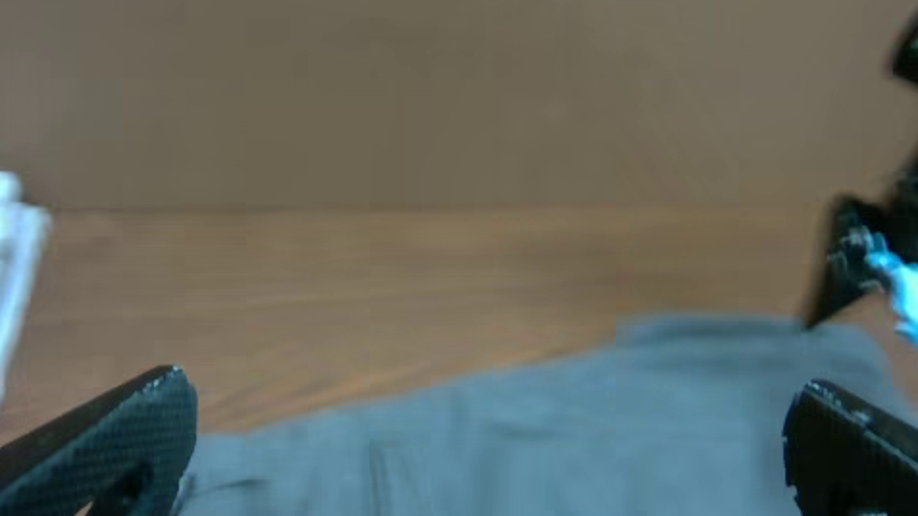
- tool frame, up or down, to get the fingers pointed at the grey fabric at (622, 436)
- down
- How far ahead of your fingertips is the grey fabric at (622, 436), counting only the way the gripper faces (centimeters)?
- 22.6 cm
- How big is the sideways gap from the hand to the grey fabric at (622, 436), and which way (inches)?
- 3.3 in right
